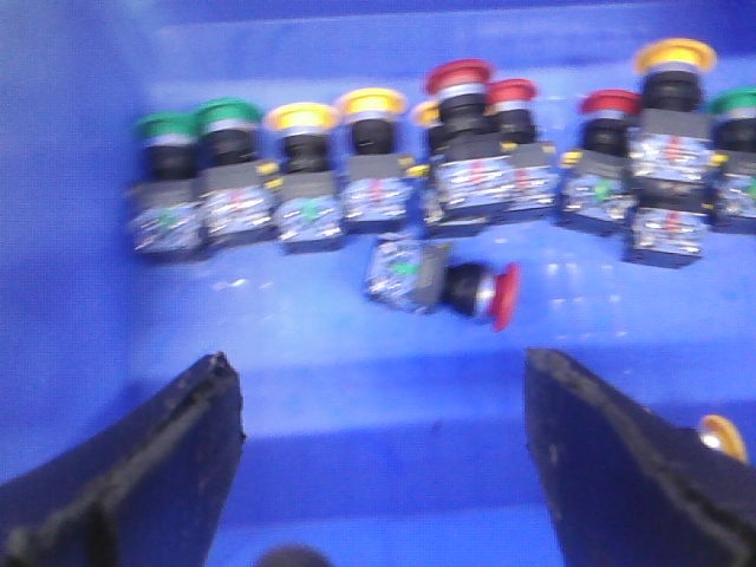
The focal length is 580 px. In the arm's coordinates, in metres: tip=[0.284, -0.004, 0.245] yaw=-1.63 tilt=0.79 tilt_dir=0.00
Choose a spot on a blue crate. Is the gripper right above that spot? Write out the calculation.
Blue crate: pixel (386, 460)
Where the gripper would land: (387, 487)
Offset right in the image: about -0.001 m
Offset up in the image: about 0.013 m
Image right, in the arm's axes = (cos(yaw), sin(yaw)) = (cos(-1.63), sin(-1.63)) = (-0.059, -0.998)
Image up, in the arm's axes = (-sin(yaw), cos(yaw)) = (0.998, -0.059)
Move = offset right * image right + offset up * image up = -0.001 * (-0.059, -0.998) + 0.013 * (0.998, -0.059) = (0.013, 0.000) m
Goal = tip + move = (0.284, -0.004) + (0.013, 0.000) = (0.297, -0.004) m
Distance to move = sqrt(0.013^2 + 0.000^2) = 0.013 m
Lined up (within 0.02 m)? 0.013 < 0.02, so yes
